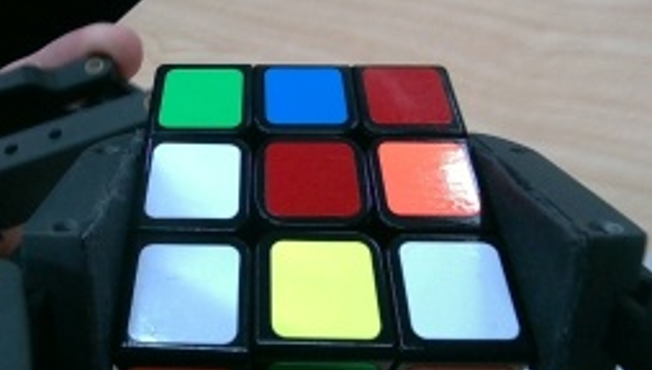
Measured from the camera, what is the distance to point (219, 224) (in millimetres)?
83

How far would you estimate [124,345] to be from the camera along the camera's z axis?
0.072m

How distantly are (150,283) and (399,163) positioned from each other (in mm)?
44

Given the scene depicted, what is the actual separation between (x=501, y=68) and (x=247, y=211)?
20.9cm

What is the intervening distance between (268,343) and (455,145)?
4.6cm

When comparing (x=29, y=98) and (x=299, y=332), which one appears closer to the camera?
(x=299, y=332)

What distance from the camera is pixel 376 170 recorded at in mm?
92

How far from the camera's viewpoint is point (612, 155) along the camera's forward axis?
21.9 centimetres

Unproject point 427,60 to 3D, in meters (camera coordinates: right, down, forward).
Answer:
(0.050, -0.063, 0.283)

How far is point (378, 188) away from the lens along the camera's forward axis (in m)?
0.090

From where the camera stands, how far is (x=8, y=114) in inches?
4.91

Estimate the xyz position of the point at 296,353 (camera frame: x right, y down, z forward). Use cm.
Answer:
(-0.4, 2.2, 7.5)

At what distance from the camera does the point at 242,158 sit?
0.297ft

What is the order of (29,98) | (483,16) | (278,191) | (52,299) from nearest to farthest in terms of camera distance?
(52,299) → (278,191) → (29,98) → (483,16)

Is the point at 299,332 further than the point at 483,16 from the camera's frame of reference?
No

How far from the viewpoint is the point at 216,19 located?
1.260 ft

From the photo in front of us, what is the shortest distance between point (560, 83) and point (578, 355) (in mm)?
194

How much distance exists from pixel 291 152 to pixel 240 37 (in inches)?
11.27

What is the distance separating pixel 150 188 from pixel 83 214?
20 millimetres

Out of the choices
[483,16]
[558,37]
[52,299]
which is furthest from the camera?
[483,16]

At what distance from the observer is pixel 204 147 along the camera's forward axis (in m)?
0.092

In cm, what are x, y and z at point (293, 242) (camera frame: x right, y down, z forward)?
(-0.5, 0.8, 8.3)
